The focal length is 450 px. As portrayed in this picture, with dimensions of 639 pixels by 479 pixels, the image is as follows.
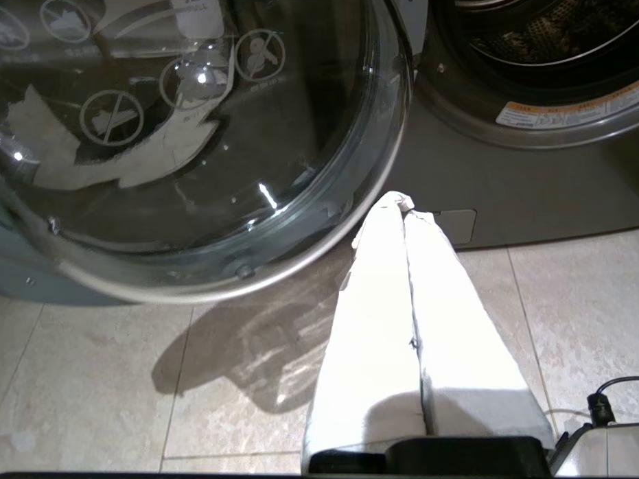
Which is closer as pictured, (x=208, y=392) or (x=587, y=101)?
(x=587, y=101)

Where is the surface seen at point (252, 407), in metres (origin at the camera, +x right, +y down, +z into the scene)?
(-0.123, 0.311, 0.840)

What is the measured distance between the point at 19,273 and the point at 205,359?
0.508 meters

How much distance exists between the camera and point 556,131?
0.714 metres

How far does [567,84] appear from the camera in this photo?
2.279 feet

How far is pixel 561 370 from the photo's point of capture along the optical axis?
782mm

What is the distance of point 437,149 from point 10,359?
3.139 feet

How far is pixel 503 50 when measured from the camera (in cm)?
90.0

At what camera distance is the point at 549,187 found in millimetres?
796

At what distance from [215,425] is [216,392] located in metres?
0.061

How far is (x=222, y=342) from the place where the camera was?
92.6cm

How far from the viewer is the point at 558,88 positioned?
0.690 m

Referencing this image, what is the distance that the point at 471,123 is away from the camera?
704 mm

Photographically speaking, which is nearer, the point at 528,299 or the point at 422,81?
the point at 422,81

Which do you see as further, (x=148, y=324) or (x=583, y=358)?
(x=148, y=324)

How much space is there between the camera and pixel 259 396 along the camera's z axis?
2.786 feet

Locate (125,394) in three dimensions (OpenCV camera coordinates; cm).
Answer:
(-37.1, 30.1, 89.5)

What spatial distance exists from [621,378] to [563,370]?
10.2 cm

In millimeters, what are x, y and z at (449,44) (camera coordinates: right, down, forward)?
(186, -278, 622)

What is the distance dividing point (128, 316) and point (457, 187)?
2.415 ft

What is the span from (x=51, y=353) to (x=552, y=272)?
3.485ft
